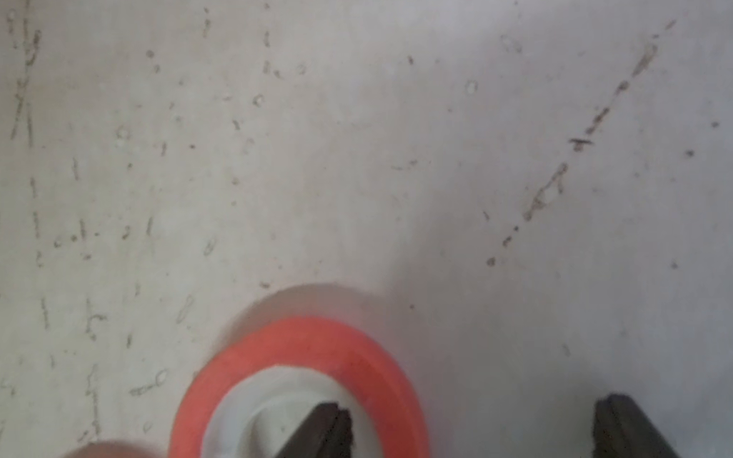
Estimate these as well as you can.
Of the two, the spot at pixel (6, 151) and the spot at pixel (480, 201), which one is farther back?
Comparing how far the spot at pixel (6, 151) and the spot at pixel (480, 201) are from the camera, the farther is the spot at pixel (6, 151).
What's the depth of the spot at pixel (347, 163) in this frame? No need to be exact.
Looking through the camera, the spot at pixel (347, 163) is about 4 in away.
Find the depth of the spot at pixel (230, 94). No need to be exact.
The depth of the spot at pixel (230, 94) is 5 in.
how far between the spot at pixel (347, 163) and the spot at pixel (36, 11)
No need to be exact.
The estimated distance from the spot at pixel (36, 11) to the spot at pixel (347, 163) is 3 in.
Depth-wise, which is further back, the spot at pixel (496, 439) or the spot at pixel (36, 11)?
Seen from the camera, of the spot at pixel (496, 439) and the spot at pixel (36, 11) the further one is the spot at pixel (36, 11).
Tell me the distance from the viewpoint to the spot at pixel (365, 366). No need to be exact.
The camera sees the spot at pixel (365, 366) at a depth of 4 in.
